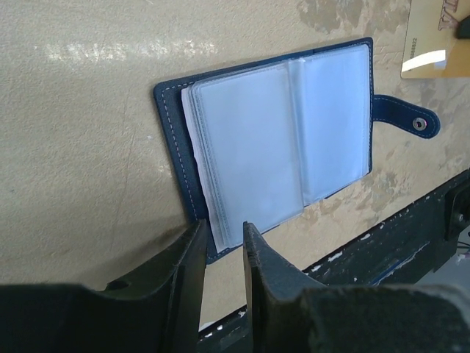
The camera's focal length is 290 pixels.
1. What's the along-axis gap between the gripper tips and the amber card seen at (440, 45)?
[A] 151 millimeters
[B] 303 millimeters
[A] 151 millimeters
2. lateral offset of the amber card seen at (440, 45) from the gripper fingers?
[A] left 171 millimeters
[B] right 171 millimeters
[B] right 171 millimeters
